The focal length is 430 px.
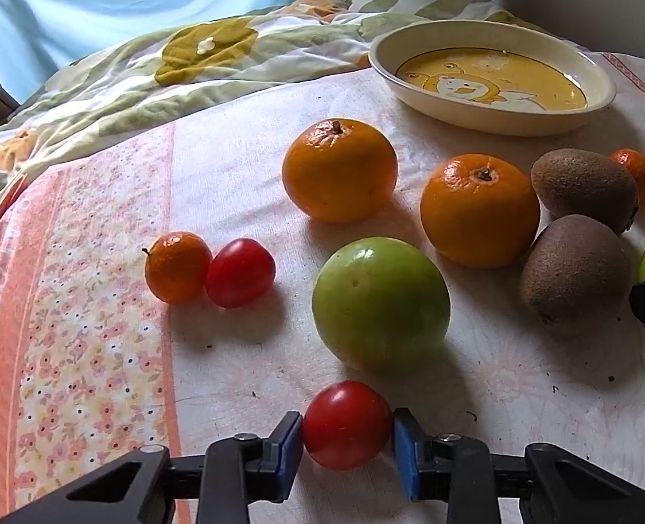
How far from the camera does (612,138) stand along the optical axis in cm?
26.4

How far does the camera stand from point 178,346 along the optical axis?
199 millimetres

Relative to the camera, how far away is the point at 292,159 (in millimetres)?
215

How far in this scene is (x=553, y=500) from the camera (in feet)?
0.210

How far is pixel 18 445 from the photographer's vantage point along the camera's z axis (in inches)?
6.82

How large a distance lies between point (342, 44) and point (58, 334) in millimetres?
763

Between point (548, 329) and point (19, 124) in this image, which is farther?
point (19, 124)

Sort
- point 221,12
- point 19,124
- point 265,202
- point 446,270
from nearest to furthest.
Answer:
point 446,270, point 265,202, point 19,124, point 221,12

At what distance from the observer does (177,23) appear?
1.274 metres

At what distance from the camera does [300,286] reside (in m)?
0.211

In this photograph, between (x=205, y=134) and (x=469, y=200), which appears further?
(x=205, y=134)

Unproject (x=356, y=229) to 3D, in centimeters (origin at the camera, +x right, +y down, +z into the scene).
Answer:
(1.8, -1.8, 23.1)

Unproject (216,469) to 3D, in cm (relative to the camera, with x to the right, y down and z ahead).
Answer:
(-2.4, 4.4, 8.4)

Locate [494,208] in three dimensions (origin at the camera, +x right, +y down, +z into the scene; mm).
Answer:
(74, -25, 176)

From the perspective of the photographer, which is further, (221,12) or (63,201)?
(221,12)

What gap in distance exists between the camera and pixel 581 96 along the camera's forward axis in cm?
29.3

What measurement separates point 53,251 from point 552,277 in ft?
1.032

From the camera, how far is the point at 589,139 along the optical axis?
10.44 inches

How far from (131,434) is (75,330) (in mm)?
83

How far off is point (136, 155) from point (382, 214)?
0.224 metres

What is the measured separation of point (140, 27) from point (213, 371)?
150.0 cm

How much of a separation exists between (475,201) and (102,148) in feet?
2.518

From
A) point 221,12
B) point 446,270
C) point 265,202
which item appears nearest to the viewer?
point 446,270
